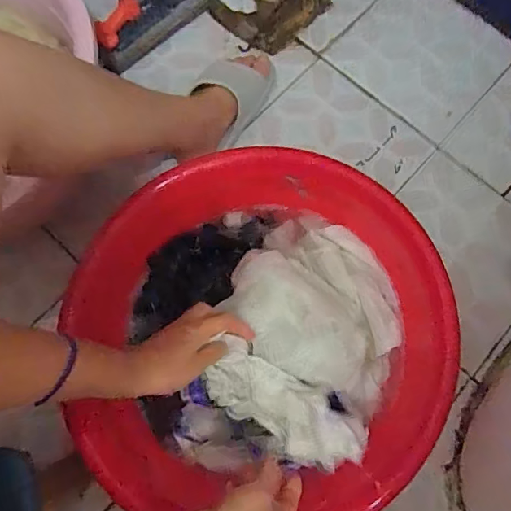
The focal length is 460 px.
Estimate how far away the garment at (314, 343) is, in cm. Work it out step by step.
Opposite edges: (348, 231), (274, 447)
True size ≈ 26.8 cm
Size in the image = √((348 − 274)² + (447 − 231)²) = 228 px
Depth = focal length × true size ÷ size in the image = 460 × 26.8 ÷ 228 = 54.1 cm
